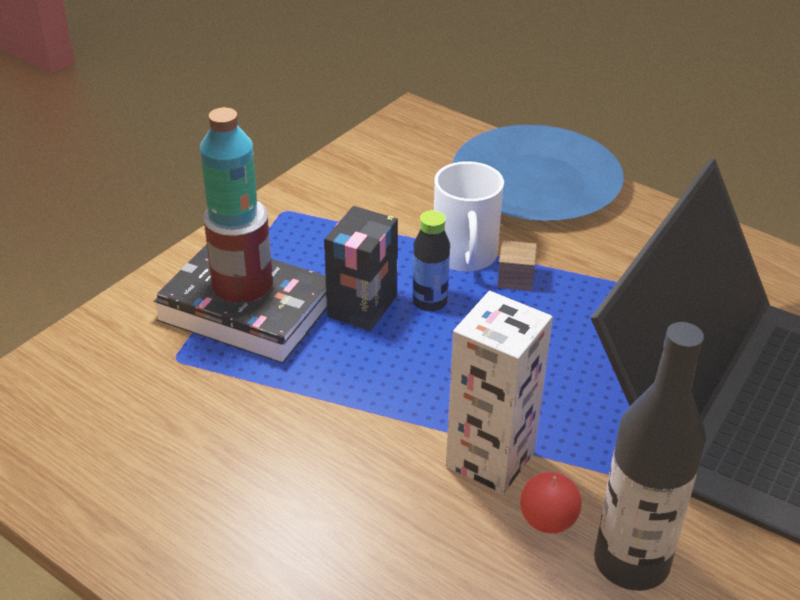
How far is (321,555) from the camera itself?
1.12 m

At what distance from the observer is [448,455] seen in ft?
3.92

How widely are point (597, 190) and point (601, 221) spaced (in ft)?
0.20

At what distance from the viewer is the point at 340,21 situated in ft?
11.54

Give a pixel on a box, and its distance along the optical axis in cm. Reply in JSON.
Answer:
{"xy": [496, 390], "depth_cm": 109.5}

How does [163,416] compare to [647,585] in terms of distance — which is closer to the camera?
[647,585]

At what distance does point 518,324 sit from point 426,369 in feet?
0.84

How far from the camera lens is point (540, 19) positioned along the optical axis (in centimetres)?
354.2

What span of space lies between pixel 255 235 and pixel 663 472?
0.55 m

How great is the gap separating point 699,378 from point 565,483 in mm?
232

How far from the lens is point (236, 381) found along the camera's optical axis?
1.31 meters

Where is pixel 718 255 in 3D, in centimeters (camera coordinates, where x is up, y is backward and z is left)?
(5.2, -131.2, -37.2)

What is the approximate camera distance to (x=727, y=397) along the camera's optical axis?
4.189 ft

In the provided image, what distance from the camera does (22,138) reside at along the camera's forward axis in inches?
117.25

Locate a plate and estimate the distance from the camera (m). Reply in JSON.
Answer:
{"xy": [546, 170], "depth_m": 1.642}

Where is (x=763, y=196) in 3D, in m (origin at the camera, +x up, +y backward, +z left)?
(0.259, -2.810, -0.909)

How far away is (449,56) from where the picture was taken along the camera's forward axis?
10.990 ft

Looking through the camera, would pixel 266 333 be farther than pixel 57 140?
No

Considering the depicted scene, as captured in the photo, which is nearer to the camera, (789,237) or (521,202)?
(521,202)
